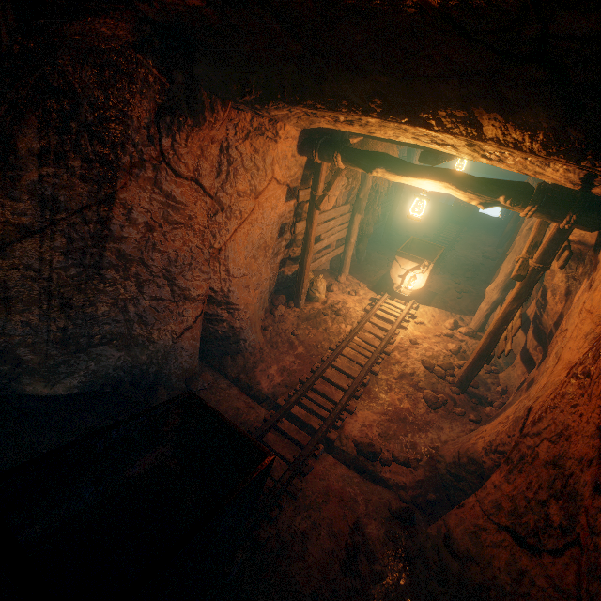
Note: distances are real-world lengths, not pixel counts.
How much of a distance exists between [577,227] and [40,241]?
21.6 ft

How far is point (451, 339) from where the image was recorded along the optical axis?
7820 mm

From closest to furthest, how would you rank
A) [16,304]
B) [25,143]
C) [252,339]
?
[25,143], [16,304], [252,339]

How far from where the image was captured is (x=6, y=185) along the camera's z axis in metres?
2.72

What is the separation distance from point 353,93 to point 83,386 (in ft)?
16.4

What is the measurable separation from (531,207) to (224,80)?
421 cm

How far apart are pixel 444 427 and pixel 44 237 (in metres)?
6.59

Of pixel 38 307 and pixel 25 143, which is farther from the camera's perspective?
pixel 38 307

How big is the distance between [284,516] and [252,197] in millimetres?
4720

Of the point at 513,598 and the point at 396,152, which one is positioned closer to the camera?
the point at 513,598

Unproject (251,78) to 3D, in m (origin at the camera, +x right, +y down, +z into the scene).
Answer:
(-0.50, -2.24, 3.03)

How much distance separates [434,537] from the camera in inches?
132

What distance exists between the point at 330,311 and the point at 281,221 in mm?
2725

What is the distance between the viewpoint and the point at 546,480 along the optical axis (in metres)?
2.60

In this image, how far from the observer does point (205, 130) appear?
3.79 metres

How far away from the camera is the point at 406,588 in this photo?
10.4 feet

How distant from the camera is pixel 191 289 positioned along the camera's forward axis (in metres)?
4.96

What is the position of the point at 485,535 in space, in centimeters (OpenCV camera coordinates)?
(179, 228, 291)

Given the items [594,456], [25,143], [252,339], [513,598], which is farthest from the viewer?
[252,339]

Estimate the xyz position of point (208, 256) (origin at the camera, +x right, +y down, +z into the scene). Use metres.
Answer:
(-1.54, -0.73, 5.01)

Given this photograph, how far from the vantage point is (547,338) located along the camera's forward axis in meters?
5.25

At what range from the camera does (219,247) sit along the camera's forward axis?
5082mm

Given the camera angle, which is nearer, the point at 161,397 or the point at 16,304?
the point at 16,304
